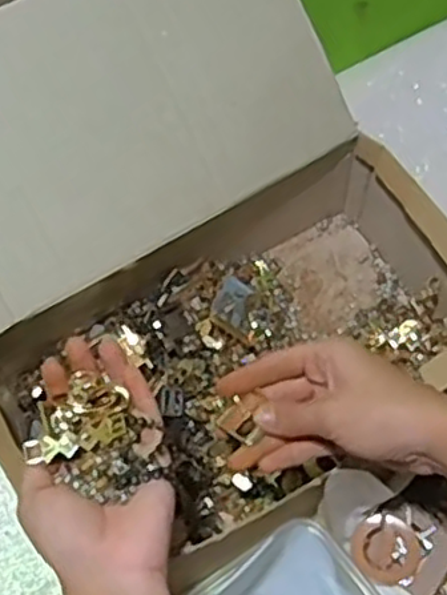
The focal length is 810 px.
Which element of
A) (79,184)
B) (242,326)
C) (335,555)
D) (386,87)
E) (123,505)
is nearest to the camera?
(123,505)

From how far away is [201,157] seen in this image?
23.08 inches

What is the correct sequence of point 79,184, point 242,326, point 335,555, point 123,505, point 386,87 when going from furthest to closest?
1. point 386,87
2. point 242,326
3. point 79,184
4. point 335,555
5. point 123,505

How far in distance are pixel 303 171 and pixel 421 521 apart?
264 mm

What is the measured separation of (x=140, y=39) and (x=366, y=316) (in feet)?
0.897

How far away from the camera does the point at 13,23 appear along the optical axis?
0.541 m

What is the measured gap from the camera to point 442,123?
75.1 centimetres

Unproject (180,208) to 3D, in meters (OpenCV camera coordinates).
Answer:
(-0.031, -0.065, 0.587)

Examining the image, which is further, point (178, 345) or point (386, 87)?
point (386, 87)

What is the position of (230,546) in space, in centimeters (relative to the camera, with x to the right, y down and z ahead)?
(0.4, 14.3, 47.3)

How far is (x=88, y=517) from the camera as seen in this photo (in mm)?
412

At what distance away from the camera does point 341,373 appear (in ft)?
1.458

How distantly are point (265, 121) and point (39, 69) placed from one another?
0.537 feet

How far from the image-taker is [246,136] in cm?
59.0

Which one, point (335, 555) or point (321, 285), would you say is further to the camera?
point (321, 285)

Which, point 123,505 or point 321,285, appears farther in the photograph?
point 321,285

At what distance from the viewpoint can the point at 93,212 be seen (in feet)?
1.879

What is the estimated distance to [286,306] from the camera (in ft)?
2.170

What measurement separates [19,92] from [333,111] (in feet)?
0.744

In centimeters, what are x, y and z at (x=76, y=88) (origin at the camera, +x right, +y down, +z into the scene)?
(-10.2, -14.5, 55.9)

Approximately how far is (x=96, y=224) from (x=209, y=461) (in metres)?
0.183

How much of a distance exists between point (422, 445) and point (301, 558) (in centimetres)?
14.4

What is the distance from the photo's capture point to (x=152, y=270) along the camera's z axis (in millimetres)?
601
